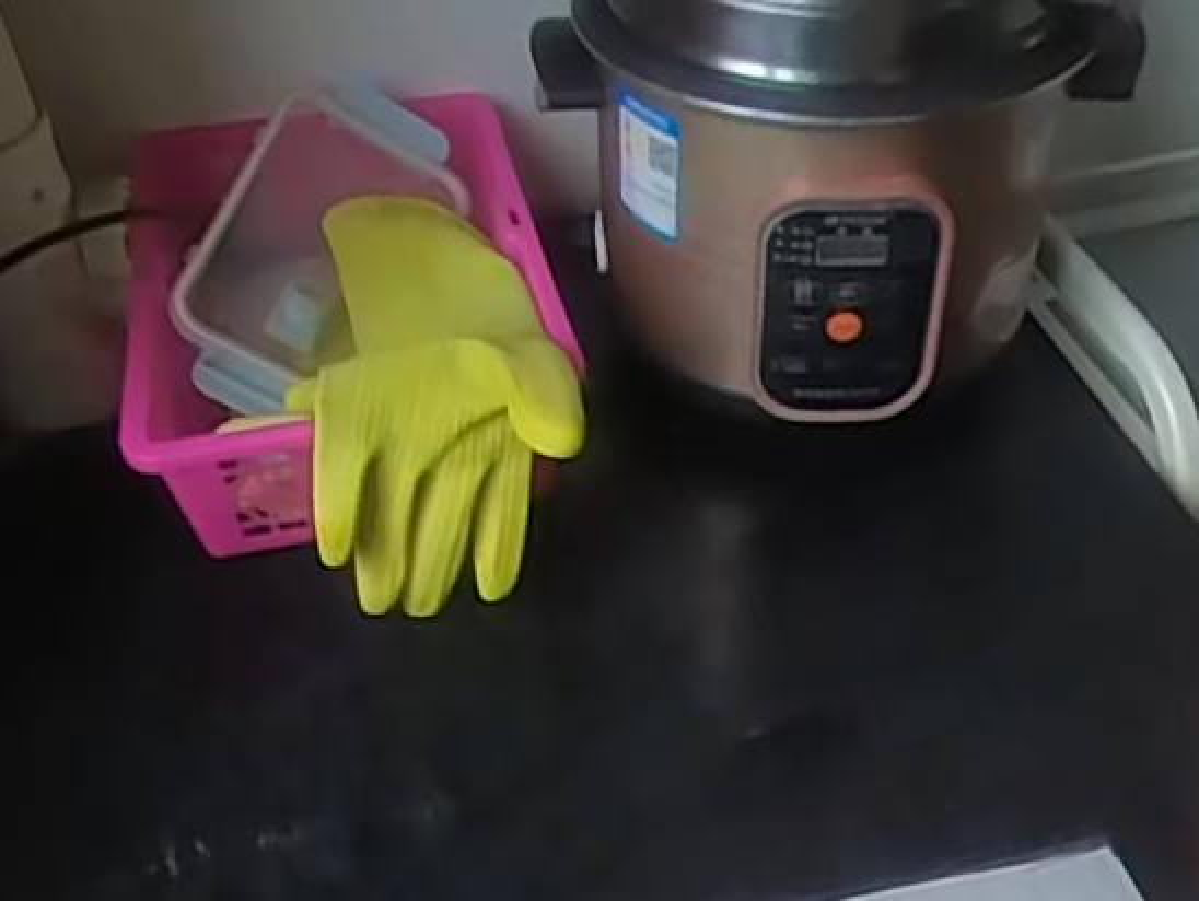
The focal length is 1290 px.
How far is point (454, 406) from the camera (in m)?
0.571
